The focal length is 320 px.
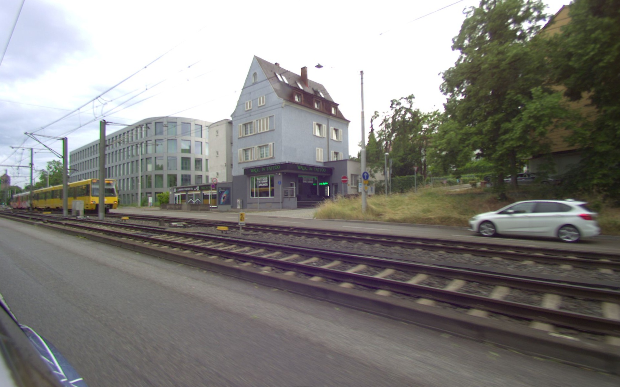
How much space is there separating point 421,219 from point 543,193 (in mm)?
6839

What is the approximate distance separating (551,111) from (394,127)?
2528cm

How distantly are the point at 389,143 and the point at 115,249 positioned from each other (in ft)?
108

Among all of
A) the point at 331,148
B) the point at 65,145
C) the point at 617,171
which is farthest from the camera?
the point at 331,148

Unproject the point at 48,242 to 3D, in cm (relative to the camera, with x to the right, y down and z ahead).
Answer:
(-926, 176, 1164)

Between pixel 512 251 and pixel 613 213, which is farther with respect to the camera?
pixel 613 213

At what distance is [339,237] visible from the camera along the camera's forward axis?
1125cm

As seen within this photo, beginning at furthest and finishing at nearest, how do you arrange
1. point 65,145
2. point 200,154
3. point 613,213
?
point 200,154, point 65,145, point 613,213

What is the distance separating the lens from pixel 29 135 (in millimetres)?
28326

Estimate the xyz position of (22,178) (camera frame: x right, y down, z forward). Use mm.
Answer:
(-48770, -2407, 55492)

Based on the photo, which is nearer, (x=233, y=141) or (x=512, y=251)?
(x=512, y=251)

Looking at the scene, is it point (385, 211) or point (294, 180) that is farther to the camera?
point (294, 180)

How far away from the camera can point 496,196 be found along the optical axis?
789 inches

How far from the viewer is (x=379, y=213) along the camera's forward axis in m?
22.1

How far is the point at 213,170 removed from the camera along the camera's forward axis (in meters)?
49.7

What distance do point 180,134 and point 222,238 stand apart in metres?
60.5

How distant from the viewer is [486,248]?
371 inches

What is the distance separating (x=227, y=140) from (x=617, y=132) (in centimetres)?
4186

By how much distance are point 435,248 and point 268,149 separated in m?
29.7

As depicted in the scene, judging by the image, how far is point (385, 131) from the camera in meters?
38.6

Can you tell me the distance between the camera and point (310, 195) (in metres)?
41.4

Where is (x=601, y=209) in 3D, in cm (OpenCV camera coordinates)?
(1021, 58, 1112)

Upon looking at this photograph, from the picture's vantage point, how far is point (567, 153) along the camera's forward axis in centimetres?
2556
